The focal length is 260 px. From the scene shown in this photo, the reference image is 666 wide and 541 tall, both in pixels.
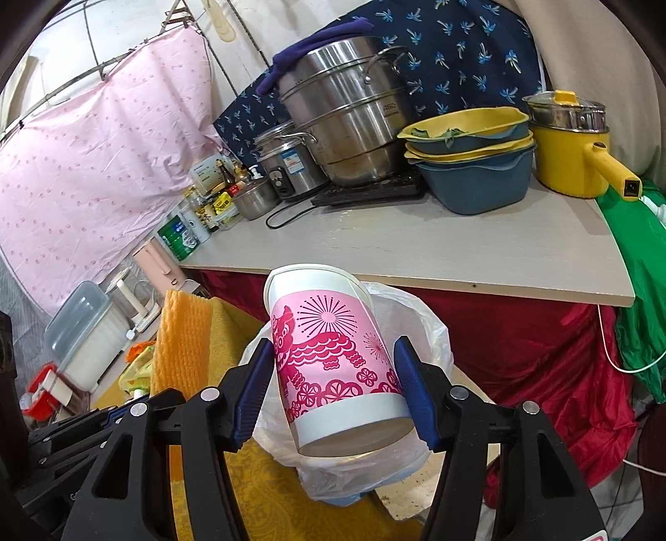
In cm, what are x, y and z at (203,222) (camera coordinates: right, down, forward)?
(-61.4, -26.6, 107.8)

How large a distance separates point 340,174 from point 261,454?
536mm

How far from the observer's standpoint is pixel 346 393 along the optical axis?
8.5cm

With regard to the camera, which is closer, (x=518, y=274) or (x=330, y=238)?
(x=518, y=274)

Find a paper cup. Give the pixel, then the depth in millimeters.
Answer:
(333, 357), 95 millimeters

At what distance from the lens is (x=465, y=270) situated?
0.28 metres

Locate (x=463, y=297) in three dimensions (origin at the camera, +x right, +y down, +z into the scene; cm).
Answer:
(15.9, 2.2, 29.3)

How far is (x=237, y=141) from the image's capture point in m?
1.14

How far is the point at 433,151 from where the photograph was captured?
30.9 cm

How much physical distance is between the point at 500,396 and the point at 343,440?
2.388 feet

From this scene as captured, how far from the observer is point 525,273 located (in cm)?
23.4

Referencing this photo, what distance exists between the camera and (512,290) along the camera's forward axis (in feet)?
0.77

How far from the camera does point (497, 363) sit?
49.7 cm

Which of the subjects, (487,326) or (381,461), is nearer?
(381,461)

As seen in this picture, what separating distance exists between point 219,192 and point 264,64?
666mm

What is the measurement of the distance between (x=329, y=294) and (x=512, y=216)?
13.86 inches

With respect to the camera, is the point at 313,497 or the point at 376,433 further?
the point at 313,497

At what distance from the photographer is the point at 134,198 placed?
86.6 cm
